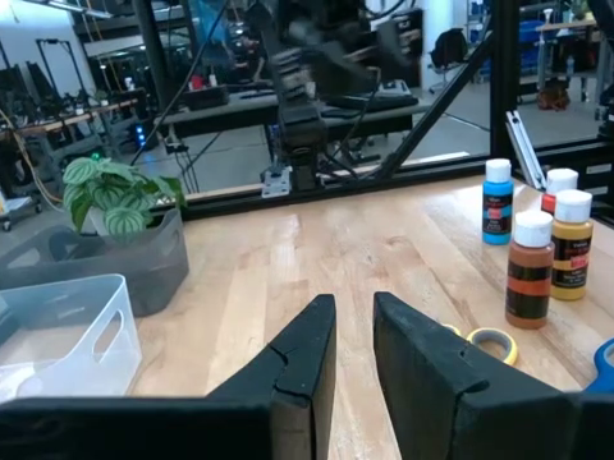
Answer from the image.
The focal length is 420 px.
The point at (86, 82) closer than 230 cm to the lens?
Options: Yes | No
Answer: No
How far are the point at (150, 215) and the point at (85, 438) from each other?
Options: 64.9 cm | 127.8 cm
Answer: 64.9 cm
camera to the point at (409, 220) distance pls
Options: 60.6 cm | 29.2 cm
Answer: 60.6 cm
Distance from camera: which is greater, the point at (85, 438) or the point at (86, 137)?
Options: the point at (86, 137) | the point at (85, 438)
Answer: the point at (86, 137)
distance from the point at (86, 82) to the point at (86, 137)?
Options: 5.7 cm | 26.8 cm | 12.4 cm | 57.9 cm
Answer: 57.9 cm
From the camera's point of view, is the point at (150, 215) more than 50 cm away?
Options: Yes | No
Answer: Yes
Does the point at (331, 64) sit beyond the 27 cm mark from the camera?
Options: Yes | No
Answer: Yes
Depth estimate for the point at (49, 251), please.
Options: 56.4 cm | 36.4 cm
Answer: 56.4 cm
